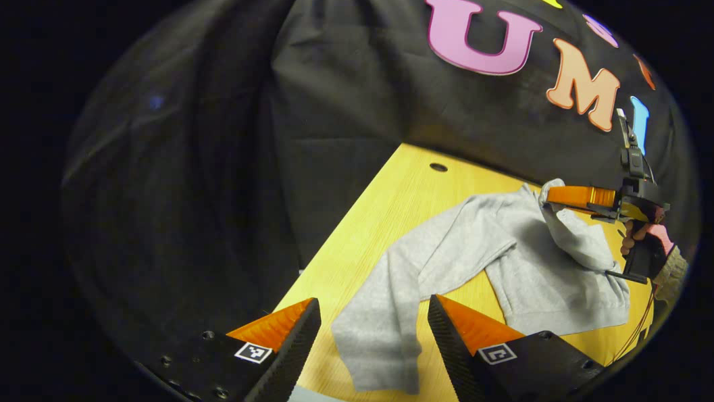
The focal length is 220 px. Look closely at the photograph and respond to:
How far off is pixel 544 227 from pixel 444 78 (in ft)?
1.683

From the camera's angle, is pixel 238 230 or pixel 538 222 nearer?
pixel 538 222

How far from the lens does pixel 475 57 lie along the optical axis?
39.3cm

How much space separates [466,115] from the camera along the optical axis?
53.0cm

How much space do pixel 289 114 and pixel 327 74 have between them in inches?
6.60

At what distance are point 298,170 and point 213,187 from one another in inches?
11.48

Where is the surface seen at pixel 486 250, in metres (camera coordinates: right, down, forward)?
(0.198, 0.087, 0.283)

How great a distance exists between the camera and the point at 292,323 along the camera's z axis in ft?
0.330

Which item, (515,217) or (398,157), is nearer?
(515,217)

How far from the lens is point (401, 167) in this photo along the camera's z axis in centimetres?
54.2

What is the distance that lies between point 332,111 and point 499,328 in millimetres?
639

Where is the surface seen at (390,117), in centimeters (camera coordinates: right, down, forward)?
(9.8, -28.9, 61.0)

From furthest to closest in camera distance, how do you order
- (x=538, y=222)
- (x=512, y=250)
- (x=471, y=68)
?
(x=471, y=68) → (x=538, y=222) → (x=512, y=250)

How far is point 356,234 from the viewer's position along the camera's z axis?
324 millimetres

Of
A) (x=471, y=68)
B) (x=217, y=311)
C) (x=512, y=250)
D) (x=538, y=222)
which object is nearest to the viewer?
(x=512, y=250)

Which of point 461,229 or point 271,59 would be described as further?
point 271,59

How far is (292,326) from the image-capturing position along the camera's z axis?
3.81 inches

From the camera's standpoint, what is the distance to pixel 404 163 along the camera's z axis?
0.566m

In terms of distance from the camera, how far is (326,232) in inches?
33.50

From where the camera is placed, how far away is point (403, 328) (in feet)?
0.591

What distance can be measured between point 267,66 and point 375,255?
0.578 meters

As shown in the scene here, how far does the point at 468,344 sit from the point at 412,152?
63.0 cm

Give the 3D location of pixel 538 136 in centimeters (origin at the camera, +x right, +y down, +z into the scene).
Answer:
(54.0, -23.7, 45.7)
